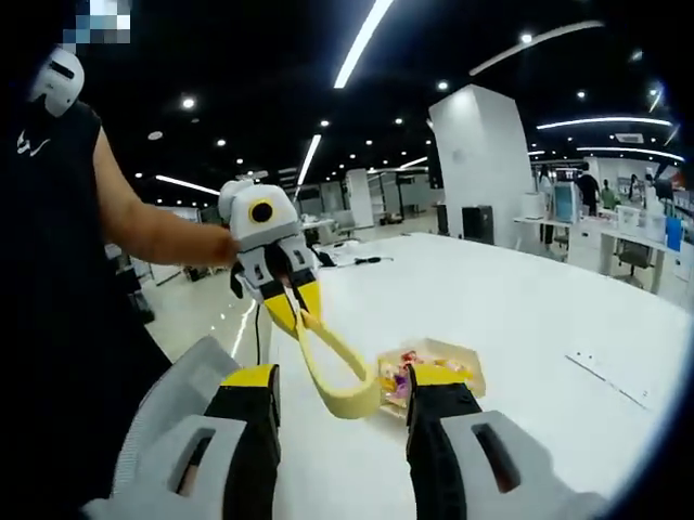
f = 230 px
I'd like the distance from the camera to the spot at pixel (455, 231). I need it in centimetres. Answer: About 314 cm.
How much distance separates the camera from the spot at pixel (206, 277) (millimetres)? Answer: About 5341 mm from the camera.
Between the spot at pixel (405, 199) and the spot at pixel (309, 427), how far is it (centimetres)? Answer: Roughly 565 cm.
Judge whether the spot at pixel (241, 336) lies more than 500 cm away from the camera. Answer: nope
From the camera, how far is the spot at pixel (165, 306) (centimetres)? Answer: Its depth is about 363 cm.
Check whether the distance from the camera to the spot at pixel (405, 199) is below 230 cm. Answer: nope
